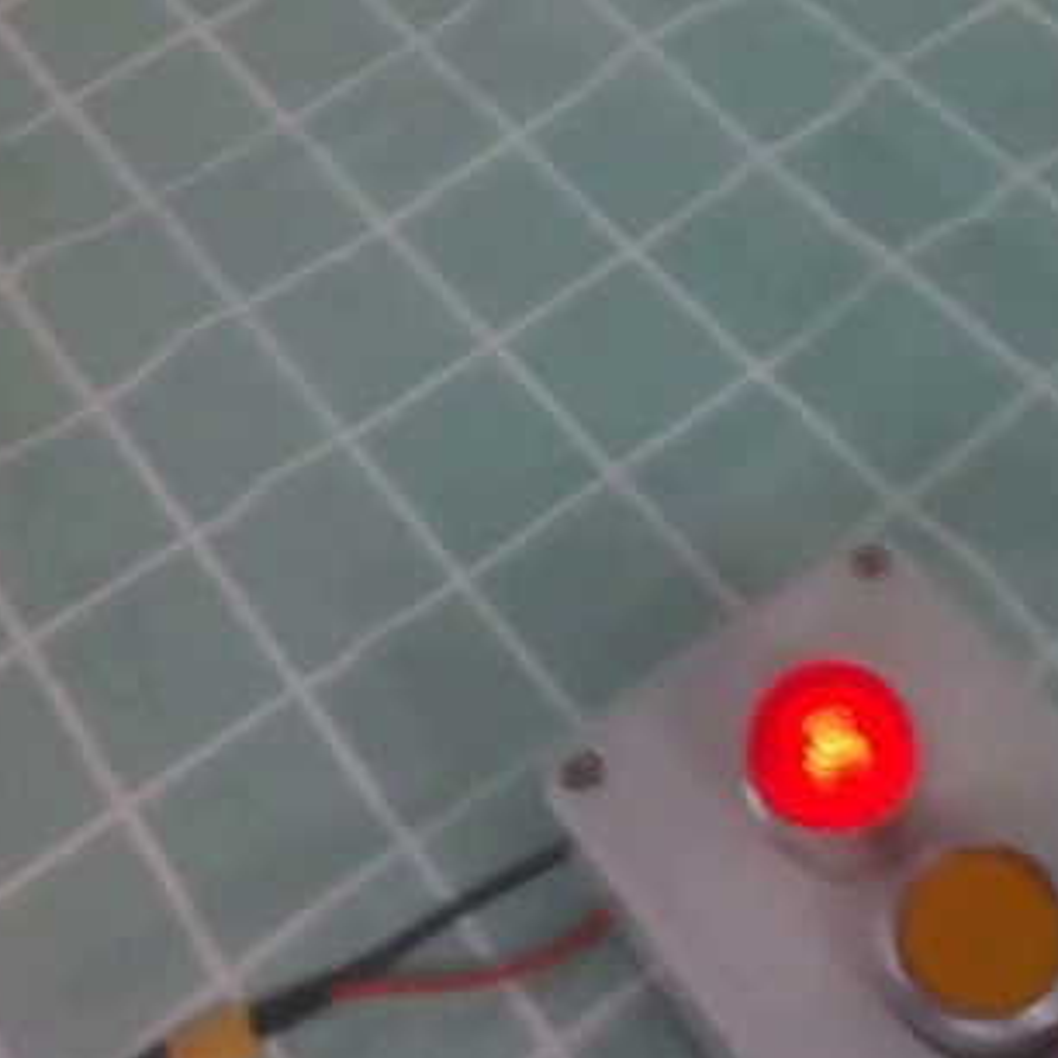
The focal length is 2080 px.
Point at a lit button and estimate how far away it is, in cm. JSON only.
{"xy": [834, 745], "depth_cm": 32.2}
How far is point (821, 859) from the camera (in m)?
0.320
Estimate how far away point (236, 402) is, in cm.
48.2
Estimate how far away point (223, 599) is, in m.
0.448
